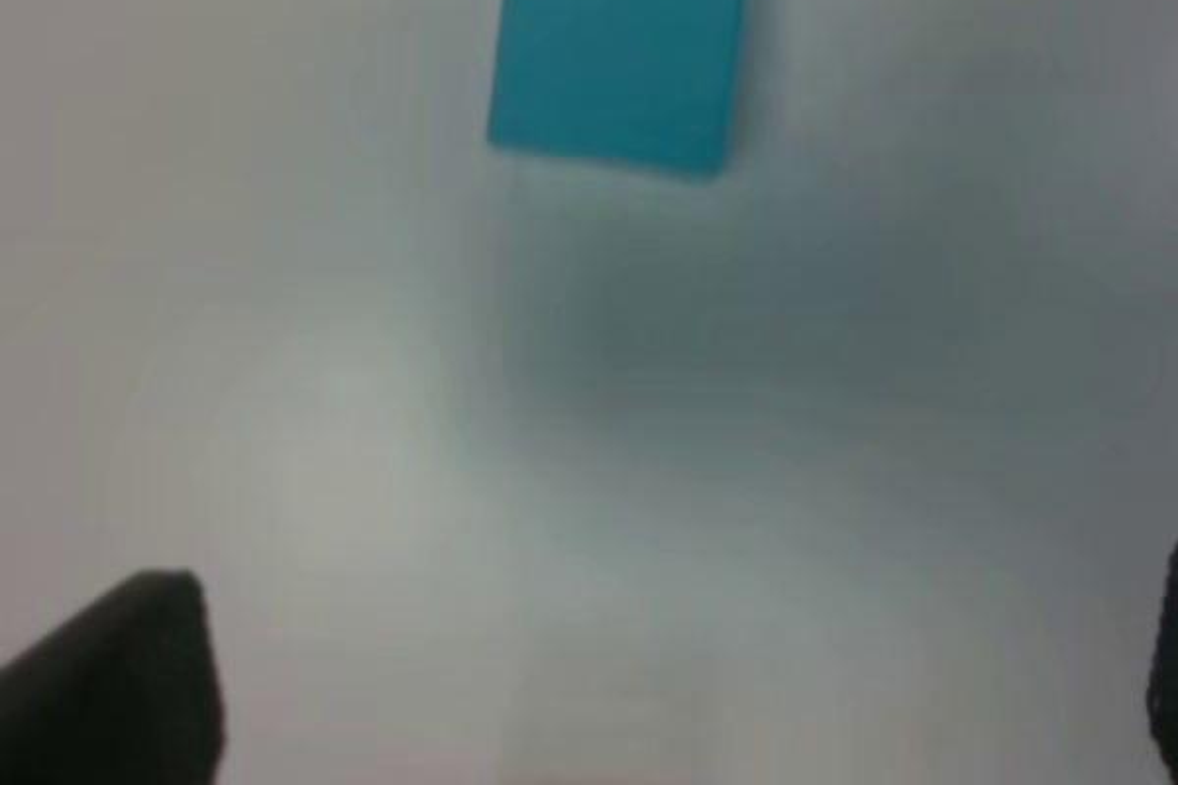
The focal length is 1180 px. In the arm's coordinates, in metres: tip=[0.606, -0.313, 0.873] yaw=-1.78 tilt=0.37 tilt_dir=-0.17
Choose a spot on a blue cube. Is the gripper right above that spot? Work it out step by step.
Blue cube: at (621, 4)
Spot straight below the gripper: (653, 460)
Offset right in the image ≈ -0.006 m
Offset up in the image ≈ 0.081 m
Image right, in the arm's axes = (cos(yaw), sin(yaw)) = (cos(-1.78), sin(-1.78)) = (-0.208, -0.978)
Image up, in the arm's axes = (-sin(yaw), cos(yaw)) = (0.978, -0.208)
Move = offset right × image right + offset up × image up = -0.006 × (-0.208, -0.978) + 0.081 × (0.978, -0.208) = (0.080, -0.011) m
Target = tip + move = (0.606, -0.313) + (0.080, -0.011) = (0.686, -0.324) m
Distance to move = √(0.080² + (-0.011)²) = 0.081 m
Lined up (within 0.02 m)? 0.081 ≥ 0.02, so no
